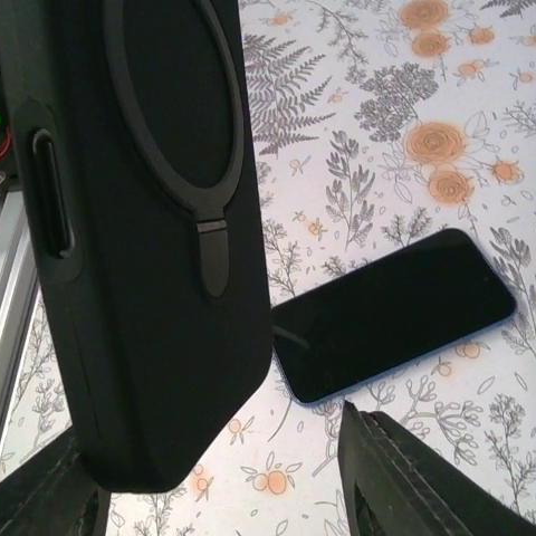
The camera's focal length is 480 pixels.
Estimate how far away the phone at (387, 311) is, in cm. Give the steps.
Physical size ≈ 6.8 cm
Endpoints: (367, 264), (409, 359)
Size in the image = √((409 − 367)² + (359 − 264)²) = 104 px
Distance from the camera = focal length × physical size ÷ size in the image = 480 × 6.8 ÷ 104 = 31.4 cm
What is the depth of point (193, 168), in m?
0.104
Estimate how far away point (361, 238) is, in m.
0.341
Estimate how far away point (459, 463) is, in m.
0.264
